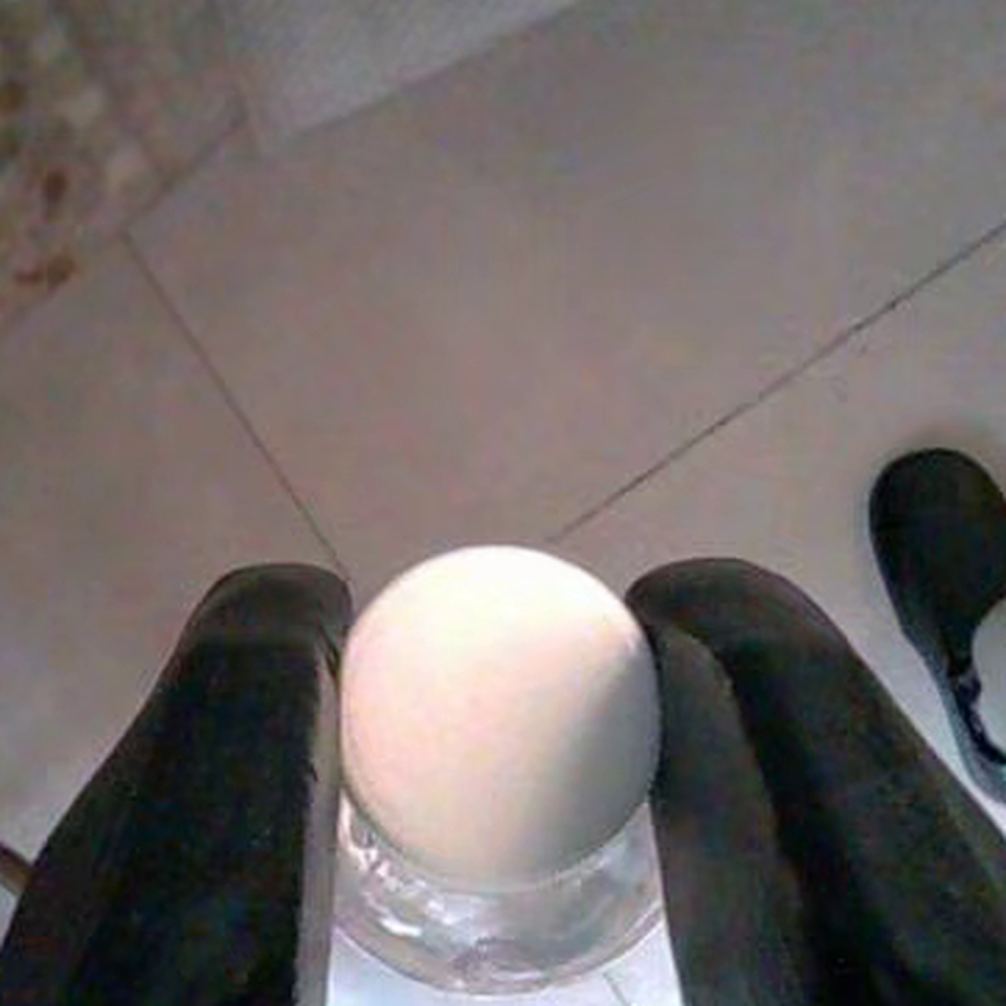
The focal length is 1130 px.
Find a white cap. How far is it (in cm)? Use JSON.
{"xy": [498, 676], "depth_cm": 8.6}
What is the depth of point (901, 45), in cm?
58.6
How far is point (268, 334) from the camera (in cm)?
73.3
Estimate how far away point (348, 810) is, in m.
0.091
